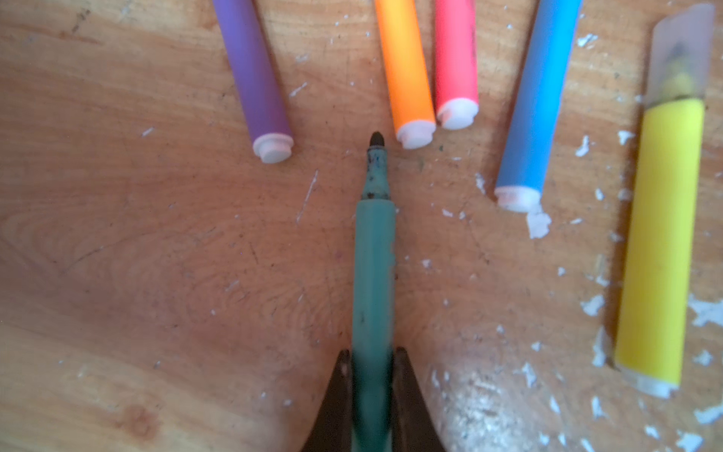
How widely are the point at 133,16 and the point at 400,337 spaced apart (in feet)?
0.572

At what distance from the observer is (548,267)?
100mm

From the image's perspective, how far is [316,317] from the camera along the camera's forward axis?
0.103 metres

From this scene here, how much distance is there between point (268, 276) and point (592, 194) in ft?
0.443

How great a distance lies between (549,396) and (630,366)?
28 millimetres

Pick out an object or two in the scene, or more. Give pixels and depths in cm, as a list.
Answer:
- purple pen (253, 74): 9.8 cm
- green pen (373, 255): 8.6 cm

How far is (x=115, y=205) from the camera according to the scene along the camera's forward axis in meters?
0.109

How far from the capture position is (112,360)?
0.106m

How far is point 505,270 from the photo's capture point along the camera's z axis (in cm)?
10.1

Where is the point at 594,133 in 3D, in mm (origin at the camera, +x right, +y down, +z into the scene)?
(97, -36, 102)

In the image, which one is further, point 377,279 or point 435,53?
point 435,53

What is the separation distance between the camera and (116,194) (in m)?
0.109

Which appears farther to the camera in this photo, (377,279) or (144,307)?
(144,307)

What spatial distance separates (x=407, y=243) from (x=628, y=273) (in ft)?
0.273

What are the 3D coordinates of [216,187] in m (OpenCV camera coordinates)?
(-0.061, -0.015, 0.108)

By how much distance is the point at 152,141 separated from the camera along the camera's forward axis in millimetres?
110

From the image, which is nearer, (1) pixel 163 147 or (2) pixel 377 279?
(2) pixel 377 279

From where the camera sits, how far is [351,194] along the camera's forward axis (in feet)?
0.344
